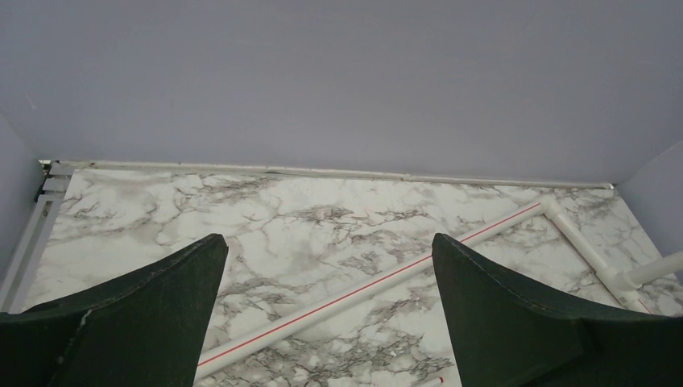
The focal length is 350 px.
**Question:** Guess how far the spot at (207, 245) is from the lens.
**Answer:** It's roughly 128 millimetres from the lens.

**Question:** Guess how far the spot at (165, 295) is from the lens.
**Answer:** It's roughly 97 millimetres from the lens.

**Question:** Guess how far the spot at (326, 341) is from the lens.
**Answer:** It's roughly 474 millimetres from the lens.

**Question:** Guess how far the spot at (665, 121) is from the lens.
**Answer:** It's roughly 658 millimetres from the lens.

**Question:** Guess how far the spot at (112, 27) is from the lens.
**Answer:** It's roughly 391 millimetres from the lens.

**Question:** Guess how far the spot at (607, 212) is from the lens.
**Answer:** It's roughly 765 millimetres from the lens.

